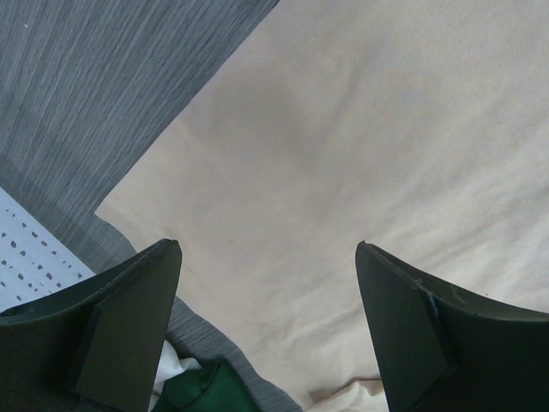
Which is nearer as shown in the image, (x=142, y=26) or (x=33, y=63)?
(x=142, y=26)

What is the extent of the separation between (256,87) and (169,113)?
2.17 inches

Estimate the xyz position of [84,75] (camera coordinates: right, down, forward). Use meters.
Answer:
(-0.113, -0.078, 0.197)

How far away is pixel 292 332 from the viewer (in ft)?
0.786

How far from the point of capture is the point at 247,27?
162 mm

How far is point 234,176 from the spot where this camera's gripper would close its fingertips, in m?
0.065

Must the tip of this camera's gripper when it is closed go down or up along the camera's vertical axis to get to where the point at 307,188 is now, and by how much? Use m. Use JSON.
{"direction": "up", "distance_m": 0.029}

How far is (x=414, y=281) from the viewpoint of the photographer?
3.74 inches

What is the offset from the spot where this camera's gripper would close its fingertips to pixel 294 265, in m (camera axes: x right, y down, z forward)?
(0.016, 0.018, 0.065)

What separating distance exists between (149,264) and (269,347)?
169 millimetres

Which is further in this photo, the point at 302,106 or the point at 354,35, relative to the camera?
the point at 302,106

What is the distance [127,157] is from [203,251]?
79 millimetres

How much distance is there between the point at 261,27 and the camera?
16.0cm

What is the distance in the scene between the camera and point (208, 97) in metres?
0.182

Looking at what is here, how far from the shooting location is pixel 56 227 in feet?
0.856

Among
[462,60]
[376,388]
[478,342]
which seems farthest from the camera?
[376,388]

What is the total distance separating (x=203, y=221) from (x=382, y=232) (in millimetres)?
111

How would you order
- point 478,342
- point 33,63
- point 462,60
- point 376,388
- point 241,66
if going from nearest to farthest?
point 478,342, point 462,60, point 241,66, point 33,63, point 376,388

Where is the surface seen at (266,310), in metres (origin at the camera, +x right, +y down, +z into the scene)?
(-0.006, 0.072, 0.238)

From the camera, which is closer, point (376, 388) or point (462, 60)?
point (462, 60)

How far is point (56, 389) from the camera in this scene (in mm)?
66

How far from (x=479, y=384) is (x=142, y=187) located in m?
0.207

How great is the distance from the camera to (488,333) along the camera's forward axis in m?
0.059

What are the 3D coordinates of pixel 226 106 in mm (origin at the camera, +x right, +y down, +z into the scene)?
(-26, -55, 182)

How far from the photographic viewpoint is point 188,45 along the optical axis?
0.173 meters

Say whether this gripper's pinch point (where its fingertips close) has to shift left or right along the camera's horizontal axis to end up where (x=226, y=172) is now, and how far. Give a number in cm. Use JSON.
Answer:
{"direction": "left", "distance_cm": 2.5}
